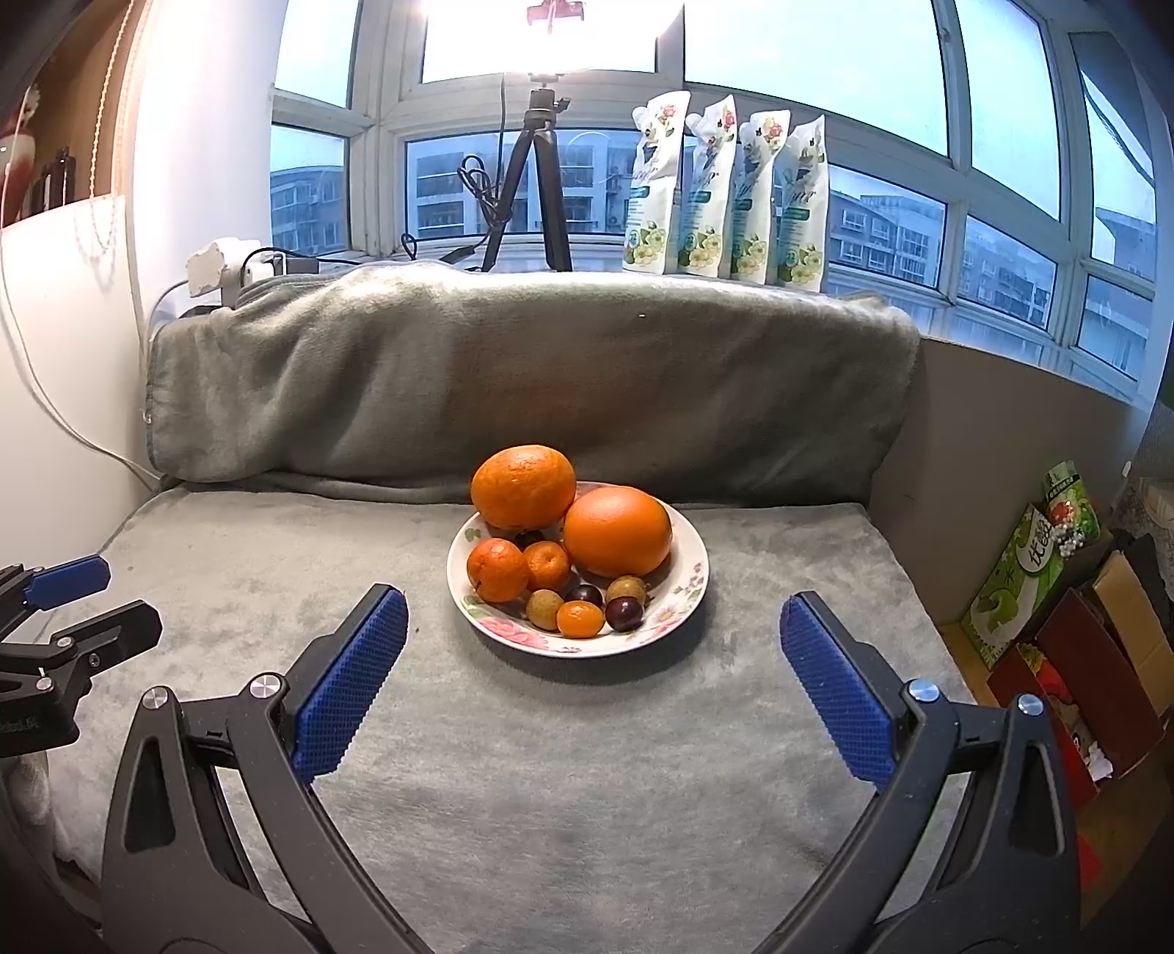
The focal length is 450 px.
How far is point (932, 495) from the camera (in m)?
0.42
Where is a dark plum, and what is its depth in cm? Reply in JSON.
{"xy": [624, 613], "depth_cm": 26.0}
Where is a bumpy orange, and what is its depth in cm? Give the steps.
Location: (523, 486)
Endpoints: (471, 495), (577, 482)
Span in pixels = √((577 - 471)² + (495 - 482)²) = 107 px
Actual span ≈ 7.5 cm
Distance from the camera = focal length · actual span / span in pixels = 450 · 7.5 / 107 = 31.5 cm
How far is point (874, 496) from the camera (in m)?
0.41
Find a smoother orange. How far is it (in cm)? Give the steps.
Location: (618, 530)
Endpoints: (563, 520), (671, 544)
Span in pixels = √((671 - 563)² + (544 - 520)²) = 111 px
Actual span ≈ 7.5 cm
Distance from the camera = focal length · actual span / span in pixels = 450 · 7.5 / 111 = 30.4 cm
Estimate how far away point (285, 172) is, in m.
0.62
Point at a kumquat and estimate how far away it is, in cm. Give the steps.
Location: (580, 618)
Endpoints: (555, 619), (604, 619)
Span in pixels = 604 - 555 = 49 px
Actual span ≈ 3.0 cm
Distance from the camera = focal length · actual span / span in pixels = 450 · 3.0 / 49 = 27.6 cm
